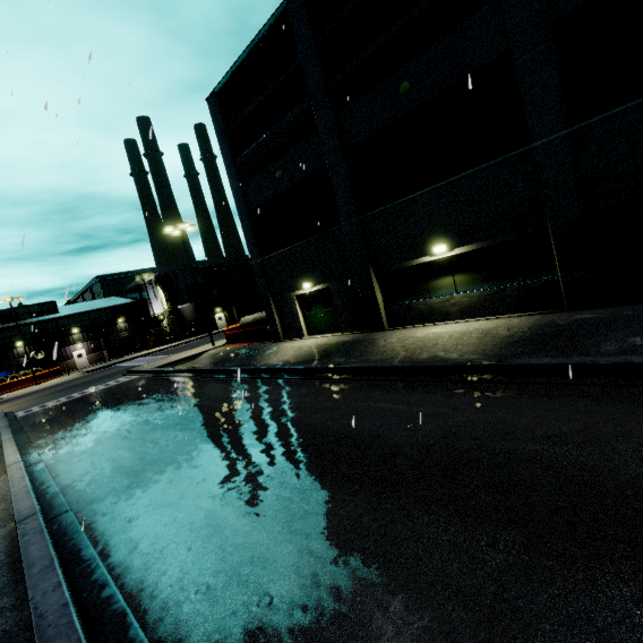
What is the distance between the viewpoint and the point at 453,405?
22.2 feet

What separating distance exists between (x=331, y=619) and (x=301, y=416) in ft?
17.5

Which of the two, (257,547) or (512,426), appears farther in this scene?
(512,426)

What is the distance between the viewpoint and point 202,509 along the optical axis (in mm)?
5569

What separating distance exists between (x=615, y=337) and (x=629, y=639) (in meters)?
7.39

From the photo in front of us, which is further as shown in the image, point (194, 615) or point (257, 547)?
point (257, 547)

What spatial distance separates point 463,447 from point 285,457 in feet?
10.00

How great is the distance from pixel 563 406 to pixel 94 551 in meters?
7.16

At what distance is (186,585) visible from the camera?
409 centimetres

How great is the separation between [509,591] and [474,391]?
455 centimetres

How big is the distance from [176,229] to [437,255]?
74.5 ft

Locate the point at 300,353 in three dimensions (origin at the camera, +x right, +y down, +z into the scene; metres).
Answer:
(-0.97, 1.58, 17.40)

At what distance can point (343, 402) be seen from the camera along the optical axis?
28.3 ft

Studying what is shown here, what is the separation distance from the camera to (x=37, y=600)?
4.08 meters

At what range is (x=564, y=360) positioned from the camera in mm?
6709

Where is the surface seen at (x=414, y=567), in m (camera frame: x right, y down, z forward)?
(0.89, 2.34, 3.46)

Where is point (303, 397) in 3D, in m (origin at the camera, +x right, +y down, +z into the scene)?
(-0.46, 2.08, 9.86)

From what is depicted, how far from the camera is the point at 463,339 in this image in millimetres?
11509

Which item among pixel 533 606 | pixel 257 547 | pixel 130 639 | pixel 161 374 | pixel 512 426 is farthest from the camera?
pixel 161 374

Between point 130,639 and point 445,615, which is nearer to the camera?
point 445,615

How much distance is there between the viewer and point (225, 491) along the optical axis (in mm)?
5920

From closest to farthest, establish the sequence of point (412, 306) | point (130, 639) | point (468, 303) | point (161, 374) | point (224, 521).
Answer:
point (130, 639)
point (224, 521)
point (468, 303)
point (412, 306)
point (161, 374)

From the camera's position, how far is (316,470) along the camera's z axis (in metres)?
5.80
